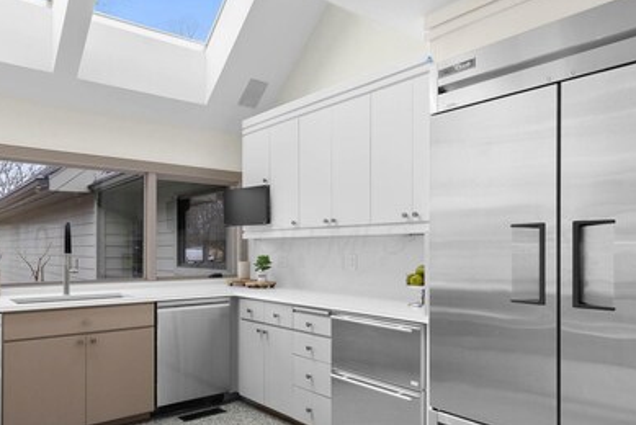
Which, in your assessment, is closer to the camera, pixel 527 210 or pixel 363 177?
pixel 527 210

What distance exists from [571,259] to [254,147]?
306 cm

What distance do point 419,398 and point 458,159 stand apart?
1267mm

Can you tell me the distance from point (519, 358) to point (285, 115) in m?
2.71

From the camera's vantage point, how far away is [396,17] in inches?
118

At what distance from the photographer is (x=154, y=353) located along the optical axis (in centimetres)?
370

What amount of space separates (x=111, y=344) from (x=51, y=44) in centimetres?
220

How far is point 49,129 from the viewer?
157 inches

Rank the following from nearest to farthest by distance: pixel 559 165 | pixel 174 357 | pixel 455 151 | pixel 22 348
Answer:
pixel 559 165 → pixel 455 151 → pixel 22 348 → pixel 174 357

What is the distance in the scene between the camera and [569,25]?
7.21 ft

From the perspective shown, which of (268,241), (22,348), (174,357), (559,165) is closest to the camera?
(559,165)

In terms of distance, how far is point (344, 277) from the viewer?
13.8ft

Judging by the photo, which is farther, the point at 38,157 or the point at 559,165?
the point at 38,157

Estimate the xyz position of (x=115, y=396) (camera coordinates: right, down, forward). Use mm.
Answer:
(-1406, 1276, 3472)

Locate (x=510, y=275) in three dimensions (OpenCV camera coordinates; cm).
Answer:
(86, 28, 232)

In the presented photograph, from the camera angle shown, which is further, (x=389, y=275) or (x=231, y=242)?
(x=231, y=242)

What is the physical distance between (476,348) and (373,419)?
2.91ft

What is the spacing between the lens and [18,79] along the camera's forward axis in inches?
146

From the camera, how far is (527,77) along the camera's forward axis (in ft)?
7.61

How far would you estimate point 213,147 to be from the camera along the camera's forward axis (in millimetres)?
4922

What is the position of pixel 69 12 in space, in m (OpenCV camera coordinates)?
(-1.66, -1.32, 3.45)

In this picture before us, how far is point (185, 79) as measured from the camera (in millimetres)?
4515

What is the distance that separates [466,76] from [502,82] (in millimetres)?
212
